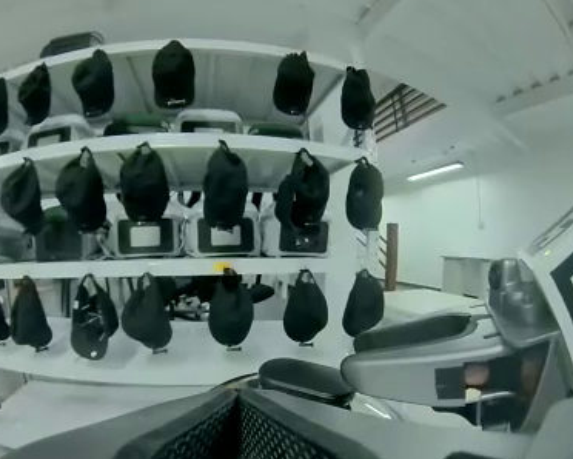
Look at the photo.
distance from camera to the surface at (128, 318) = 53.1 centimeters.
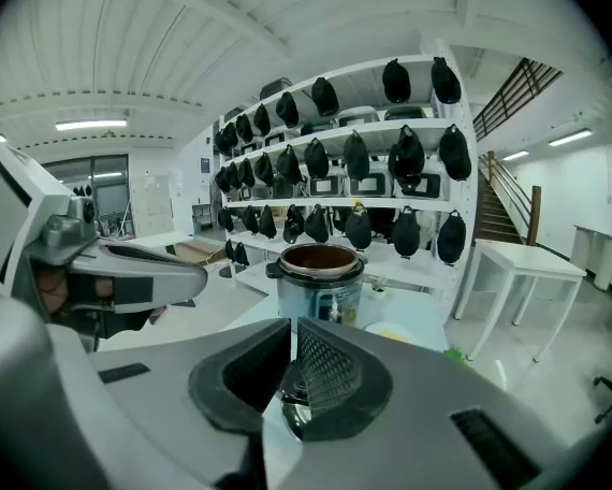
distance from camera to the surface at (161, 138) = 263.8 centimeters.
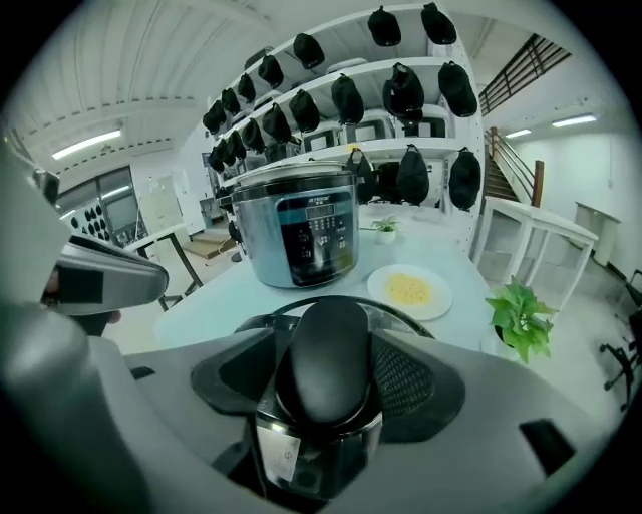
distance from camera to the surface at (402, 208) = 100.1 centimeters.
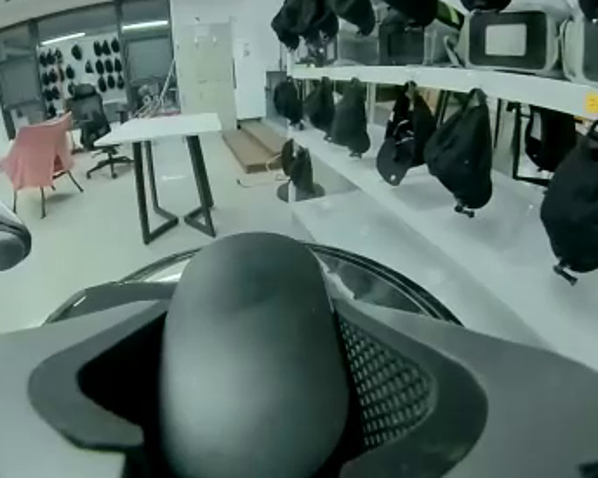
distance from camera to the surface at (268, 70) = 363.5 centimeters.
